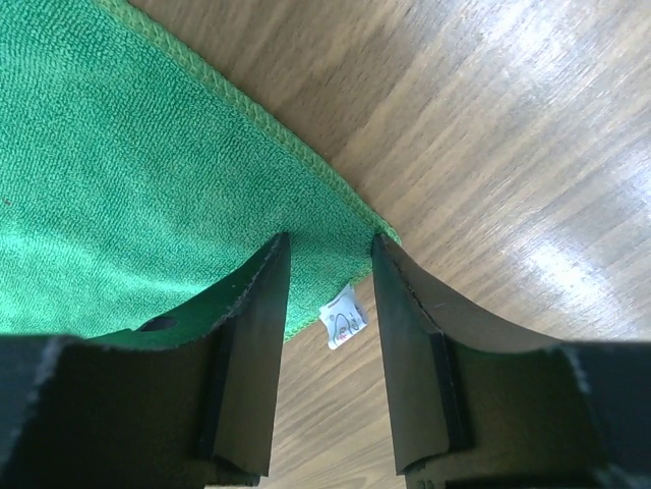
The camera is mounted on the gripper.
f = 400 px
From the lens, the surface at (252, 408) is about 3.6 in away.
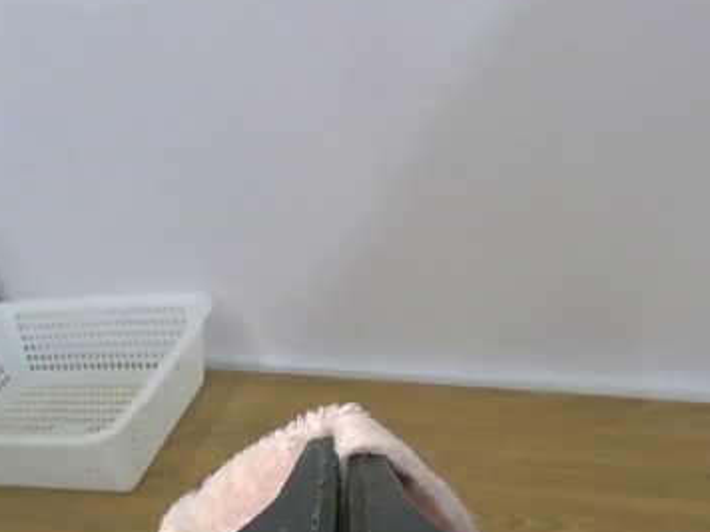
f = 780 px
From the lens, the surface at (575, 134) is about 26.3 in away.
